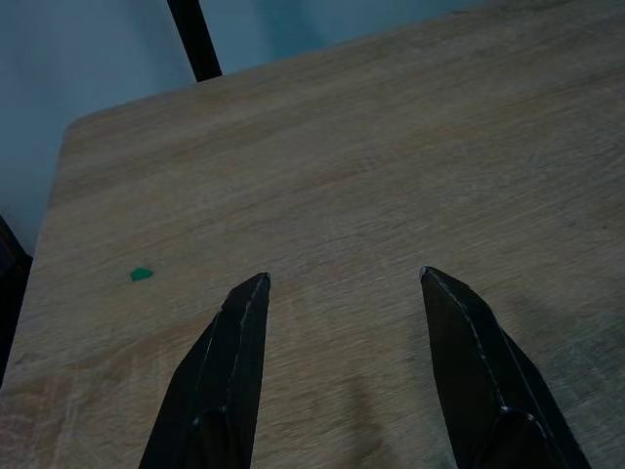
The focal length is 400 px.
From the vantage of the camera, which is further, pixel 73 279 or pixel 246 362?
pixel 73 279

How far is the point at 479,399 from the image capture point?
0.238ft

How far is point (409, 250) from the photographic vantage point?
0.711ft

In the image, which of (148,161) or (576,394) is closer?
(576,394)

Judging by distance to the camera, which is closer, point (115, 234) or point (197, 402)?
point (197, 402)

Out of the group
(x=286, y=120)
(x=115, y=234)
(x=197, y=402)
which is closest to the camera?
(x=197, y=402)

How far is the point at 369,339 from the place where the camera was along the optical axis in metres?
0.18

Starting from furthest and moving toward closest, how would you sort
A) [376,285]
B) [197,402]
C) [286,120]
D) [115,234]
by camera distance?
[286,120] > [115,234] > [376,285] > [197,402]

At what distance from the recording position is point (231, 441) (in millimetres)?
70

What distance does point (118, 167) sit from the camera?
0.32 meters

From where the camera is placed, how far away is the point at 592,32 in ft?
1.23

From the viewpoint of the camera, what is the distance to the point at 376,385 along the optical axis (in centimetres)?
16.8

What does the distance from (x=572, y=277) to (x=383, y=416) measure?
0.11 m

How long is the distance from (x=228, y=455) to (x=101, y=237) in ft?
0.77

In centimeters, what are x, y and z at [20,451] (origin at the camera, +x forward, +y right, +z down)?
(17.1, -12.7, 9.5)

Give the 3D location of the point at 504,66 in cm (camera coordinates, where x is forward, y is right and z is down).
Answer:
(34.9, 16.6, -14.6)

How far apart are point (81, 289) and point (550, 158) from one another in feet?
0.98

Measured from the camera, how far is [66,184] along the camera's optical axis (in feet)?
1.04

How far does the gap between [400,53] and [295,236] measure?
263mm

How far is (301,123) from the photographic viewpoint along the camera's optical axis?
330 millimetres

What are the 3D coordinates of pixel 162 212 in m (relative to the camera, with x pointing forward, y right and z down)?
(0.273, -0.105, -0.014)

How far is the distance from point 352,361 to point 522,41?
36.4 cm

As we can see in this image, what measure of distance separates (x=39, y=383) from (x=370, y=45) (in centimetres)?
40.6
